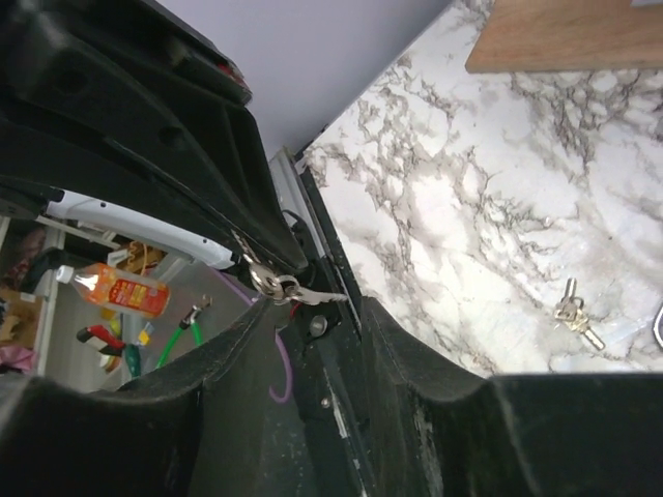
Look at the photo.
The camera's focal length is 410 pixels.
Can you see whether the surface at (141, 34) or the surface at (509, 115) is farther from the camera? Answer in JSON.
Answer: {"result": "surface at (509, 115)"}
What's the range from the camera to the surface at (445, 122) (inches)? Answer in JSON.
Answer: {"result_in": 21.5}
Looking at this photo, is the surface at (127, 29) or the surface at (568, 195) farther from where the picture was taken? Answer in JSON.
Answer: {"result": "surface at (568, 195)"}
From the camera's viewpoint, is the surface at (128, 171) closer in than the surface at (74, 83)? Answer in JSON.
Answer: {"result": false}
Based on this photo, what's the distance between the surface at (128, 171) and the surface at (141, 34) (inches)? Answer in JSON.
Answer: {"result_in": 1.9}
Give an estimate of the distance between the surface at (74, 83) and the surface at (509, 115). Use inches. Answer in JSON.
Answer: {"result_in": 19.1}
